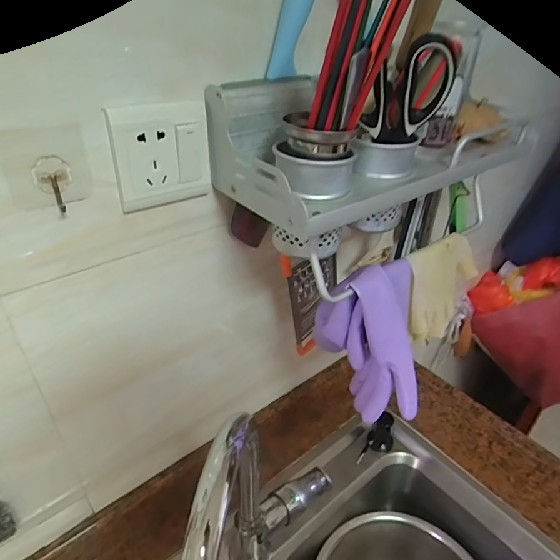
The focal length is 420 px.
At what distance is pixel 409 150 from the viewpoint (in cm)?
42.7

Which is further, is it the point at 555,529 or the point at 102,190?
the point at 555,529

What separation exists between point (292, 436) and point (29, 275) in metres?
0.491

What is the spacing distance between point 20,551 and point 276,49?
61.3 centimetres

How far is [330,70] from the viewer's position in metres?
0.310

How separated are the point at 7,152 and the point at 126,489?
0.443m

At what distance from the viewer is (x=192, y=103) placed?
0.365 meters

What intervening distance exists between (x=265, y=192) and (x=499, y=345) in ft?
3.070

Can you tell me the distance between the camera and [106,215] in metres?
0.365

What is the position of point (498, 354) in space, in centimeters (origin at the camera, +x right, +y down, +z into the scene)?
(56.6, 19.3, 108.5)

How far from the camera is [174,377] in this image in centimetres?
54.6

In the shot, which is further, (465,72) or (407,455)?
(407,455)

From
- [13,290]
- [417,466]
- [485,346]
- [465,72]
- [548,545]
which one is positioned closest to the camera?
[13,290]

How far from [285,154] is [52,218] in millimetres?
197

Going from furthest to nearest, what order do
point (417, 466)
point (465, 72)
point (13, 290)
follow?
point (417, 466) → point (465, 72) → point (13, 290)

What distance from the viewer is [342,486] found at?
671 millimetres

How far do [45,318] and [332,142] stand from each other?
301 millimetres

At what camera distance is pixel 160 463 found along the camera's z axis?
574 millimetres

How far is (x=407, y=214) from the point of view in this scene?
2.044ft

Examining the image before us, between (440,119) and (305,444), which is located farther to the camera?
(305,444)

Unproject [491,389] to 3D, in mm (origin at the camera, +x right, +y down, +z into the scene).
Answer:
(602, 312, 1192)

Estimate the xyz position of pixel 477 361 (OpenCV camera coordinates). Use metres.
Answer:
(0.540, 0.223, 1.147)

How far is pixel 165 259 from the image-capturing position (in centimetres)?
44.5
